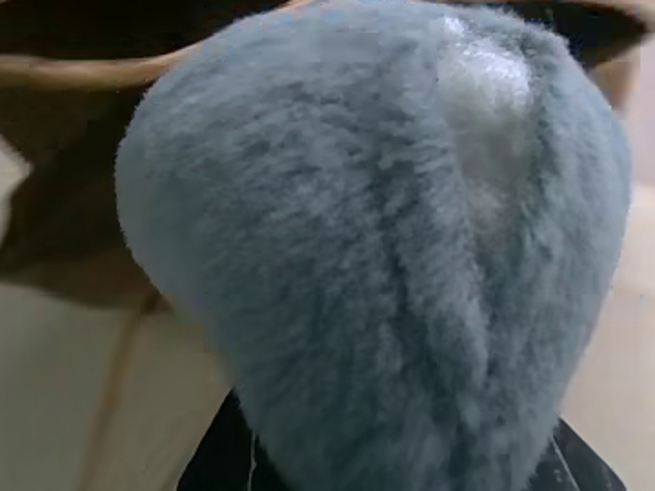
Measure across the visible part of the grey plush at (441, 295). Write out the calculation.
Physical span ≈ 4.0 cm
Edges: (242, 401), (631, 194)
Apparent span = √((631 - 242)² + (401 - 194)²) = 441 px
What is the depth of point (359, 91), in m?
0.06
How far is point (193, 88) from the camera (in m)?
0.07
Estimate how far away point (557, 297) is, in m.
0.06
